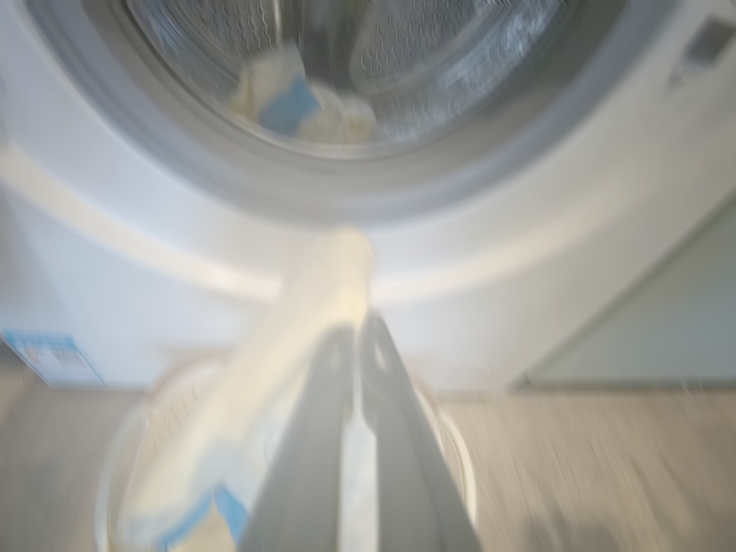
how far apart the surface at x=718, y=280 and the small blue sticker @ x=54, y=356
roughly 27.1 in
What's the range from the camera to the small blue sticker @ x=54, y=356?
roughly 15.2 in
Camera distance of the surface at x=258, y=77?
roughly 17.0 in
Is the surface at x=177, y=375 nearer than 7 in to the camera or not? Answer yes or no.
no
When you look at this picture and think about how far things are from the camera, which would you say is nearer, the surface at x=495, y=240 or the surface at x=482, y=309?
the surface at x=495, y=240
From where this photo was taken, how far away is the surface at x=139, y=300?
roughly 12.6 in
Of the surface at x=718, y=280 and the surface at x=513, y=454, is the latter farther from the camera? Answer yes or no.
yes
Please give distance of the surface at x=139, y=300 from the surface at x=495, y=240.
roughly 12.2 in
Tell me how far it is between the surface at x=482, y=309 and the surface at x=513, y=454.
roughly 11.7 in
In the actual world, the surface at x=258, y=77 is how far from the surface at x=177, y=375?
roughly 13.6 in
